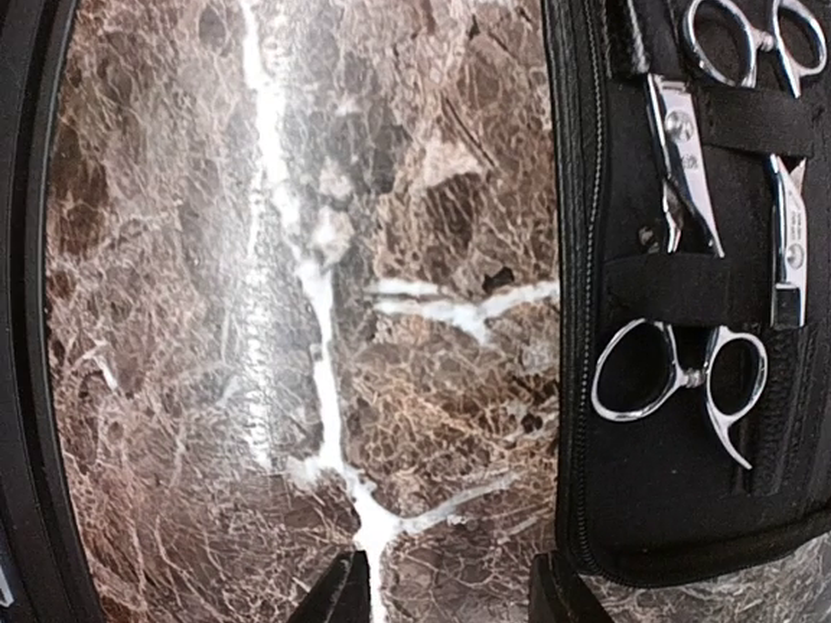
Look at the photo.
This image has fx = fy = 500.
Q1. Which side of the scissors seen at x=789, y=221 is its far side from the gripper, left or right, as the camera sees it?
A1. right

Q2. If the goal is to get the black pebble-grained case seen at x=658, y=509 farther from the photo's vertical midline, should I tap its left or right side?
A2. left

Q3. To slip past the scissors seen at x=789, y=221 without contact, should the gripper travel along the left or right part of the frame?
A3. left

